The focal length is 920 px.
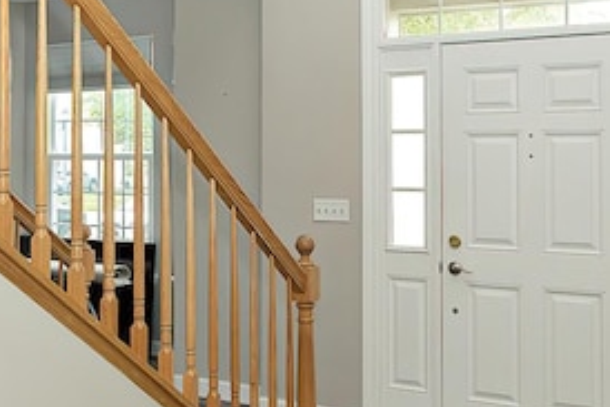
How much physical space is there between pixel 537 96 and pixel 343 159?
3.26ft

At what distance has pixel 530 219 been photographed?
4348mm

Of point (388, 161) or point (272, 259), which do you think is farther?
point (388, 161)

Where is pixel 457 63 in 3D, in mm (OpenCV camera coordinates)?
(726, -677, 4449)

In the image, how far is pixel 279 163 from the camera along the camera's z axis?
16.0 feet

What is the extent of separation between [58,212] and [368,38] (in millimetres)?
3347

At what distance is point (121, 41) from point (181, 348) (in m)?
3.91

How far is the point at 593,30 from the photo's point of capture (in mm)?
4146

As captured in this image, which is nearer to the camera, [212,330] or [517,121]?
[212,330]

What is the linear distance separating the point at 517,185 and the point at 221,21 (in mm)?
1916

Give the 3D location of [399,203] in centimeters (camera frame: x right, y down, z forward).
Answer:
(46, -1, 465)

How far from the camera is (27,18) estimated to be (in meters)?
6.98

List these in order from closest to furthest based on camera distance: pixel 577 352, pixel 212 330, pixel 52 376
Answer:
pixel 52 376 < pixel 212 330 < pixel 577 352

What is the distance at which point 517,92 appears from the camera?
4.33 m

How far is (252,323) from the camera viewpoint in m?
3.13

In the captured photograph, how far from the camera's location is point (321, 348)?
4844mm

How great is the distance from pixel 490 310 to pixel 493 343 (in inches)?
6.1

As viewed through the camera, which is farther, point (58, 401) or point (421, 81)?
point (421, 81)

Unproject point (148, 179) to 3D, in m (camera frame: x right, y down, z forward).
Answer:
(-1.12, -0.18, 6.48)

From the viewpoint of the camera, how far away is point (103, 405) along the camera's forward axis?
211 centimetres

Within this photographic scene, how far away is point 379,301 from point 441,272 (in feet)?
1.16

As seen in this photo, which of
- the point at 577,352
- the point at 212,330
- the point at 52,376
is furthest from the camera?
the point at 577,352

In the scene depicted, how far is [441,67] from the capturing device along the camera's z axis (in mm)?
4488
